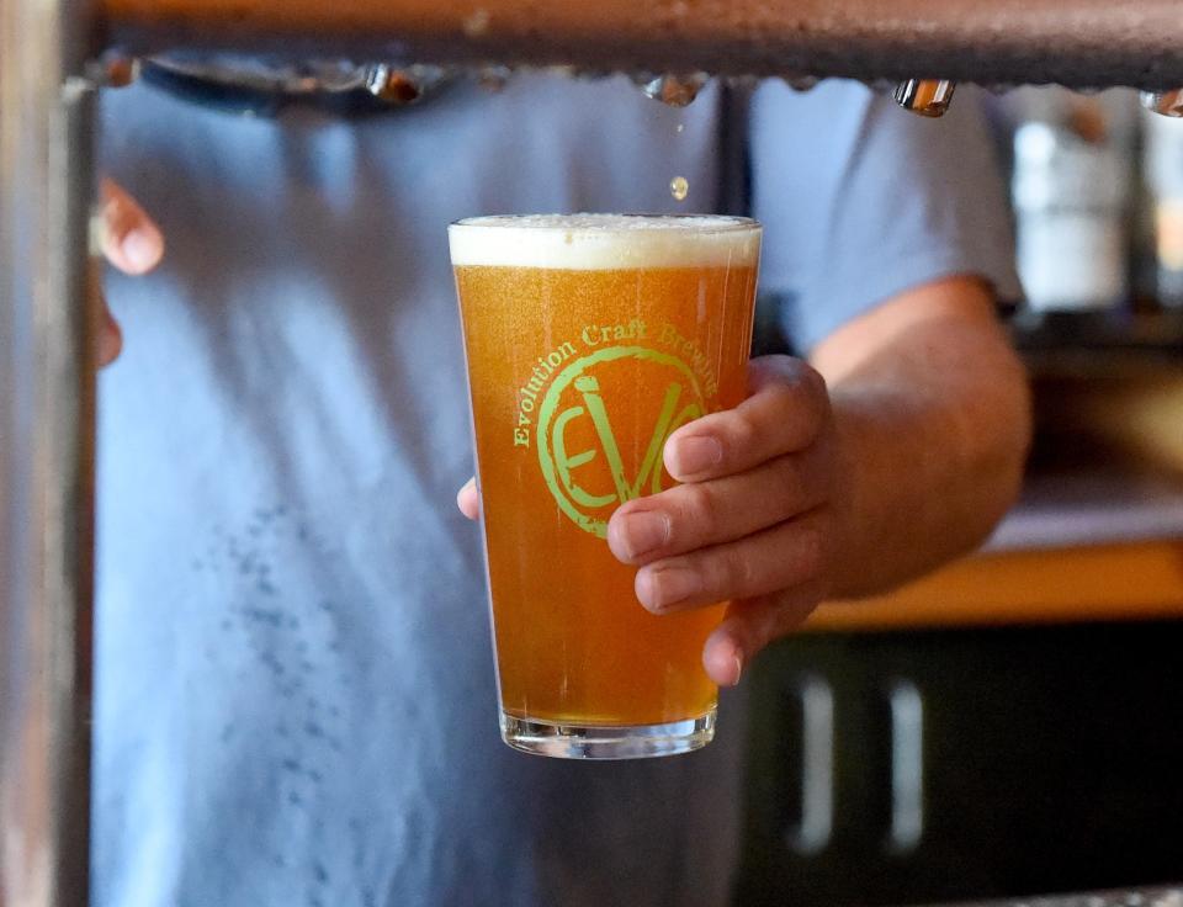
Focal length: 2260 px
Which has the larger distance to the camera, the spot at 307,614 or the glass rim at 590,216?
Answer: spot at 307,614
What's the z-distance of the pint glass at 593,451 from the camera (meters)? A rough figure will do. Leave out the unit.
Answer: 0.61
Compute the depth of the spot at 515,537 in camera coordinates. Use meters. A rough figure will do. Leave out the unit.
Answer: 0.63
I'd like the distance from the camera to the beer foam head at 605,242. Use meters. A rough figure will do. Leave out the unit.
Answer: 0.61
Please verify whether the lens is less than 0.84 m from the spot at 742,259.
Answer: yes
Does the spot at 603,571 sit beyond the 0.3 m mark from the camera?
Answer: yes
